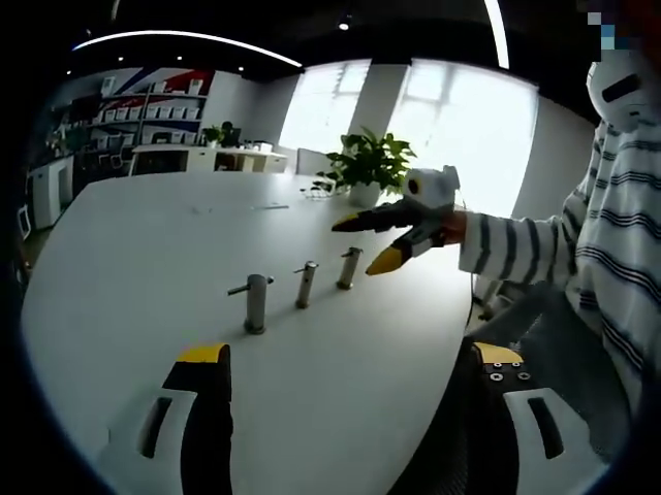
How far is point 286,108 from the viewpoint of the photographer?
368.8 cm

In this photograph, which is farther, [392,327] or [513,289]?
[513,289]

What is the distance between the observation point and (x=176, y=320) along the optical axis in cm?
17.9

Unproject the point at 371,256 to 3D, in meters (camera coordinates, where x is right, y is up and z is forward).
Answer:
(0.058, -0.009, 0.491)

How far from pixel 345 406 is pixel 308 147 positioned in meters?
3.943

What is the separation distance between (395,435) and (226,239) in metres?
0.401

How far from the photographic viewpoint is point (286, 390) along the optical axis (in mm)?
164

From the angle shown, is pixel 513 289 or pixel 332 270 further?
pixel 513 289

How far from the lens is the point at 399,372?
0.216 metres

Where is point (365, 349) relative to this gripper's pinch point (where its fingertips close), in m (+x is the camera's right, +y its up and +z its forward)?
(0.019, -0.056, 0.125)

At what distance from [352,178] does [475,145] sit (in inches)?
78.61

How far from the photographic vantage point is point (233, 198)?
59.7 cm

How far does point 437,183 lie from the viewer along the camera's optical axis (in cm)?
27.4

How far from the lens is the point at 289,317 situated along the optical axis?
0.829 feet

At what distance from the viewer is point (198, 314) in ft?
0.665

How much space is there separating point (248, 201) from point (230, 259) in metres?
0.344

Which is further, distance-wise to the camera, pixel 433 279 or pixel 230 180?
pixel 230 180

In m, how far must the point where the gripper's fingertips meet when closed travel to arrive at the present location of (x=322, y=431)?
0.095

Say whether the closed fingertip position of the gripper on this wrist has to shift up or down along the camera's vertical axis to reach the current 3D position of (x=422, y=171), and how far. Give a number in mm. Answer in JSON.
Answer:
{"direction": "up", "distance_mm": 175}

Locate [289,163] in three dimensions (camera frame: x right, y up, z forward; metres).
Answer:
(-1.061, 1.690, 3.821)

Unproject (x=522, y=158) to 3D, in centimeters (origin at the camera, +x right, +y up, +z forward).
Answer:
(191.1, 102.1, 162.6)

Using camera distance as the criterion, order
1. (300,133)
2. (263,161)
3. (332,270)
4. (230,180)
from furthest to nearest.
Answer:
(300,133)
(263,161)
(230,180)
(332,270)

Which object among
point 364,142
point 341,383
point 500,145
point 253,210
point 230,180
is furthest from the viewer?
point 500,145

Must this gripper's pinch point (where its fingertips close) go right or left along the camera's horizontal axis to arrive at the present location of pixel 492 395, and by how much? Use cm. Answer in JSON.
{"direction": "right", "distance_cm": 5.2}

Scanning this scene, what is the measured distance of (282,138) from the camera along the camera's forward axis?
12.759 ft

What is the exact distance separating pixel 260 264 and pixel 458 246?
81.4cm

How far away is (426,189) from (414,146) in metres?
2.543
